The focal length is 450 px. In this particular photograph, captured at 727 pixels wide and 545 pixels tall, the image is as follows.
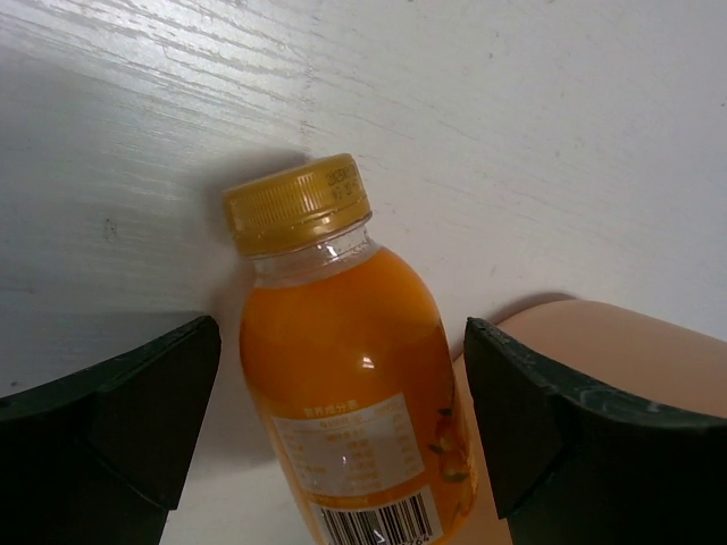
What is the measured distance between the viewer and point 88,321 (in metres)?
0.129

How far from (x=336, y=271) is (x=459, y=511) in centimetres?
8.2

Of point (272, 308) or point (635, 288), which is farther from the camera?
point (635, 288)

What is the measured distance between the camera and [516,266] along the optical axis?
0.228 metres

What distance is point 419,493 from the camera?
124 mm

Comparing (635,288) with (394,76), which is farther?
(635,288)

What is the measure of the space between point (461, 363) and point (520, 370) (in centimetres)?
12.5

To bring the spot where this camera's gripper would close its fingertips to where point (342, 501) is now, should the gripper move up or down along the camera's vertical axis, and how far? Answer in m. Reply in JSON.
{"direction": "down", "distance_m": 0.046}

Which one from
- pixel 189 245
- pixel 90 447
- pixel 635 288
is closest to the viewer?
pixel 90 447

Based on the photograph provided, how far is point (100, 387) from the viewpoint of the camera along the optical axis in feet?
0.279

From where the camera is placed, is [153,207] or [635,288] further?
[635,288]

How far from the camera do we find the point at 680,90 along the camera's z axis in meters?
0.252

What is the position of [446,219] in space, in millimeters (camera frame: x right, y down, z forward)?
(39, -24, 190)

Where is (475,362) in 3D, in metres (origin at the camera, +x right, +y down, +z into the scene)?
(0.036, 0.026, 0.134)

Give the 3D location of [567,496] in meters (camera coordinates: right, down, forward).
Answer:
(0.036, 0.037, 0.075)

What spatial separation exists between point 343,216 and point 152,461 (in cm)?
7.4

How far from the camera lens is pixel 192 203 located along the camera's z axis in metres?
0.132

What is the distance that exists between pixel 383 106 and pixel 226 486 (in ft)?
0.519

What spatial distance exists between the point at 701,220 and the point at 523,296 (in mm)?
200

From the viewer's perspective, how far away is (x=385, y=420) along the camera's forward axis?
11.6 centimetres

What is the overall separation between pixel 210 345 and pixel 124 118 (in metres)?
0.070

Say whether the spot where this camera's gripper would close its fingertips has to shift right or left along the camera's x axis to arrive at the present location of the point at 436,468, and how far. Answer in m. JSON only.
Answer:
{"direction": "right", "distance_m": 0.029}

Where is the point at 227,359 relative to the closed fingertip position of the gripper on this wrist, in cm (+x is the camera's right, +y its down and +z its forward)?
(-4.0, 1.3, 0.8)

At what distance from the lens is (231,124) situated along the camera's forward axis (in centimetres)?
13.0

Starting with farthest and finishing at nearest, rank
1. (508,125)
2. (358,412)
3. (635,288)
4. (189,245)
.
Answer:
(635,288) → (508,125) → (189,245) → (358,412)

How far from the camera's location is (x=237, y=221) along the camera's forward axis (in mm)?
116

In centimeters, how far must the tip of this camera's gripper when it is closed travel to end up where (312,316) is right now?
3.5
